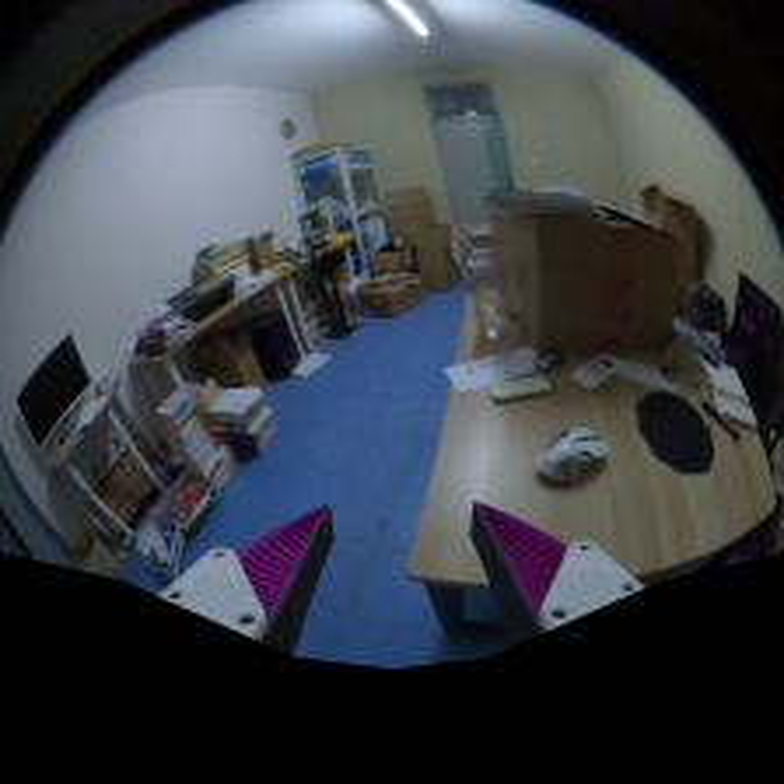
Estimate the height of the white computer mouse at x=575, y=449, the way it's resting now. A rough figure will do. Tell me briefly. It's 5 cm tall.
